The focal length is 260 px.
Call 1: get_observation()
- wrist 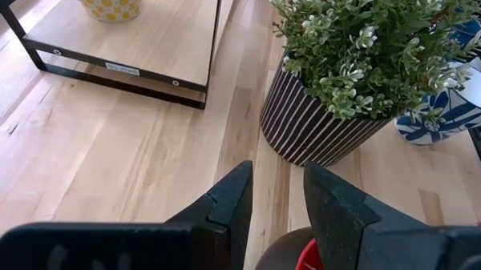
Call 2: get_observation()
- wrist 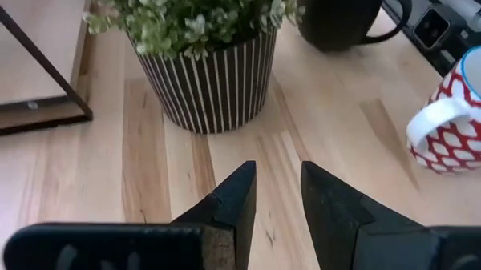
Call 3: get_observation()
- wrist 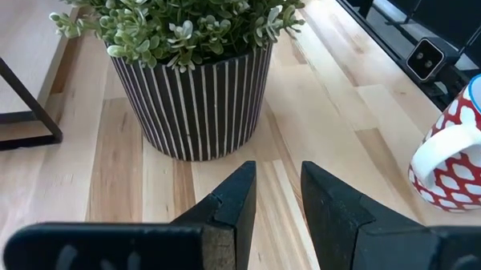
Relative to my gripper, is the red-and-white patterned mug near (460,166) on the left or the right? right
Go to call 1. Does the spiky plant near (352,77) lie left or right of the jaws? right
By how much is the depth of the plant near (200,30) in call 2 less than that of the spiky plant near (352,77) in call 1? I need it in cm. 3.3
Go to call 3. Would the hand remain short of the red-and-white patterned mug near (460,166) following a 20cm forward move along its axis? no
